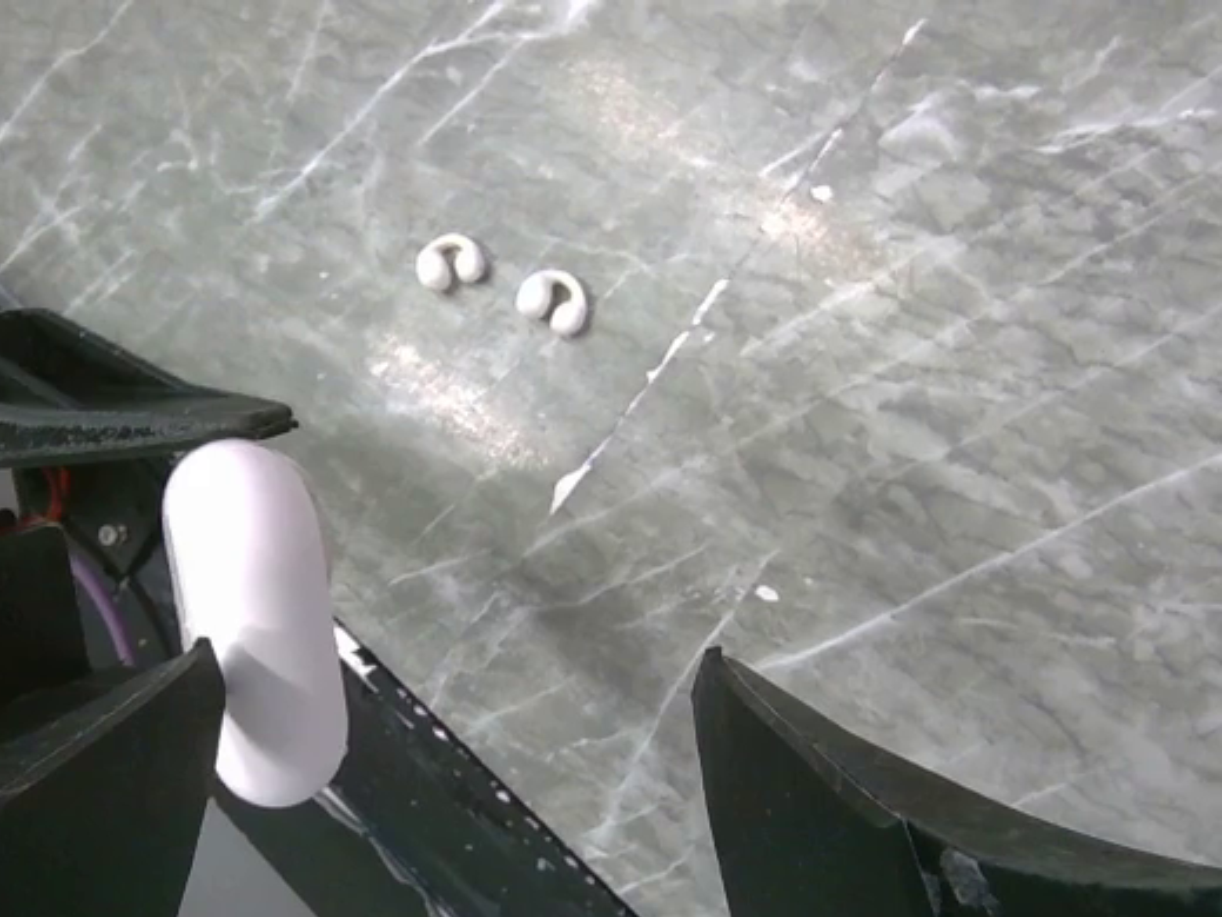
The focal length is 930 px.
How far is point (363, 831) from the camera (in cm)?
42.0
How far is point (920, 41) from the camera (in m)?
0.305
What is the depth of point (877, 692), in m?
0.327
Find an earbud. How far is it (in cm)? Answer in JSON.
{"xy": [452, 248], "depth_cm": 37.8}
